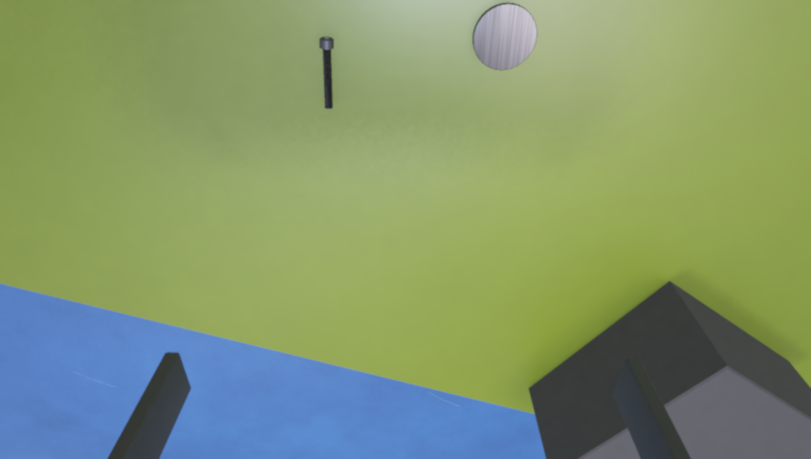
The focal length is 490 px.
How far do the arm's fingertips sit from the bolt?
10.2 cm

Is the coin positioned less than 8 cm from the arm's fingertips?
no

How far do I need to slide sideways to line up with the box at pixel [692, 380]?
right: 11.3 cm

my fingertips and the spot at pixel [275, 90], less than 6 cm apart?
no

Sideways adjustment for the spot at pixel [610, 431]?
right: 8.9 cm

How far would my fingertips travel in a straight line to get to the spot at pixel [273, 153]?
10.4 cm

